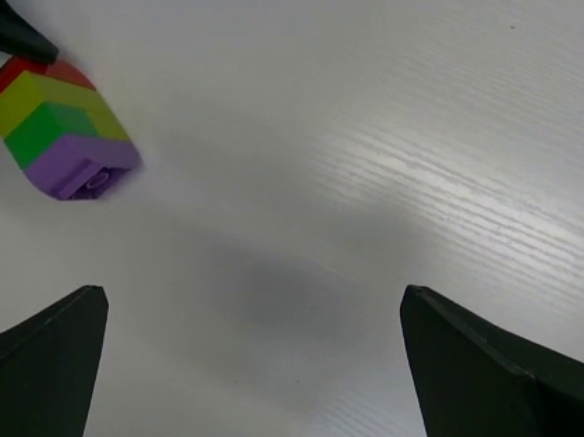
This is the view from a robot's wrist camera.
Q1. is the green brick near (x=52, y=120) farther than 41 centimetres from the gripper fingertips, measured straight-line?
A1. no

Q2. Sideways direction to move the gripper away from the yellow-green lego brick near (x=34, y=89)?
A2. right

